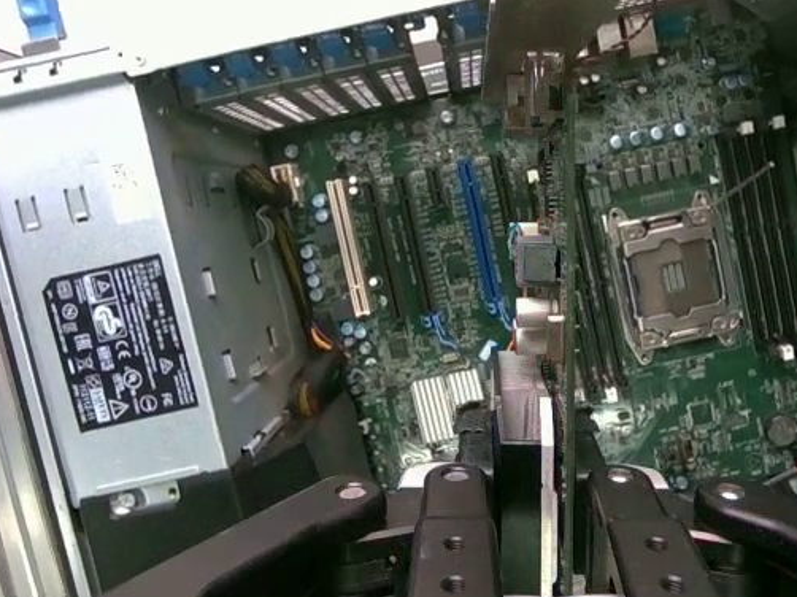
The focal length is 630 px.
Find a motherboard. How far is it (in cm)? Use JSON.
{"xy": [693, 288], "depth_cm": 40.0}
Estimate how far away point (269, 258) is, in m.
0.365
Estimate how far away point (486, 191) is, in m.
0.395
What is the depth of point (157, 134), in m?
0.259
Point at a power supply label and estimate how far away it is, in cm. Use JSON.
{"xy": [115, 326], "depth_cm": 25.2}
